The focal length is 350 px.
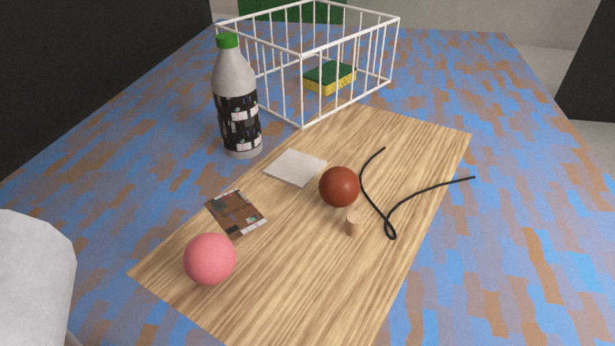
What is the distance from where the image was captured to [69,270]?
21.5 centimetres

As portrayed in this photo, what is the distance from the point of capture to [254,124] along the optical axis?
1.800 ft

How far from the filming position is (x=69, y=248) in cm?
21.9

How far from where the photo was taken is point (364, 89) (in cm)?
72.8

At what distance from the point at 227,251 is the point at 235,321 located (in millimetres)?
71

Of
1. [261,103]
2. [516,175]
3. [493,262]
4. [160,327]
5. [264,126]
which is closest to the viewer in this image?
[160,327]

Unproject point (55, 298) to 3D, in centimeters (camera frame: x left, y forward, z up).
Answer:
(13.6, 18.9, -6.8)

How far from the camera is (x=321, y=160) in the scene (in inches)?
21.94

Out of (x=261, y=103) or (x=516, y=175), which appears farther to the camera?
(x=261, y=103)

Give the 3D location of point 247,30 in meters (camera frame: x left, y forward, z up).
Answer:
(0.188, 1.092, 0.445)

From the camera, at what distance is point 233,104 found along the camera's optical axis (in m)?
0.51

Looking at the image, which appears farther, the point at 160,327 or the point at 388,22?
the point at 388,22

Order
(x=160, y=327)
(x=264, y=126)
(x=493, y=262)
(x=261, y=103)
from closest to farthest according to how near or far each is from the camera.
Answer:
(x=160, y=327), (x=493, y=262), (x=264, y=126), (x=261, y=103)

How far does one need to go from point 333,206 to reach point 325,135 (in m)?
0.19

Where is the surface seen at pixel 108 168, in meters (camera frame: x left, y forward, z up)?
(0.319, 0.558, 0.007)

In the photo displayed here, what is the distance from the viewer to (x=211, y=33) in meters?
1.07

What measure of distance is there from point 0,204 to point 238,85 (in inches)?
14.91

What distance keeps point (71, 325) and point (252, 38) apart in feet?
1.61

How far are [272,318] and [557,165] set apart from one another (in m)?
0.50

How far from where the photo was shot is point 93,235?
1.476 ft

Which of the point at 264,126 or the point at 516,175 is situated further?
the point at 264,126

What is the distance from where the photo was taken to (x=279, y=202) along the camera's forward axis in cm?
49.3

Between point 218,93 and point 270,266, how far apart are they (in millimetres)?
257
